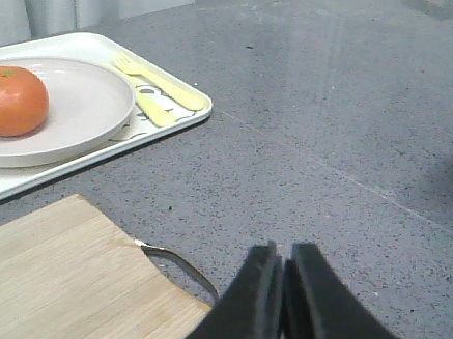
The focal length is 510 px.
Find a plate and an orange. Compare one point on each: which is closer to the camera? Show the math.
Plate: at (91, 100), depth ≈ 56.6 cm
Orange: at (4, 99), depth ≈ 45.3 cm
Depths: 45.3 < 56.6
Closer: orange
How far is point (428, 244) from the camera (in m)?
0.434
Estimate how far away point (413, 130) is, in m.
0.595
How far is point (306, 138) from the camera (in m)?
0.553
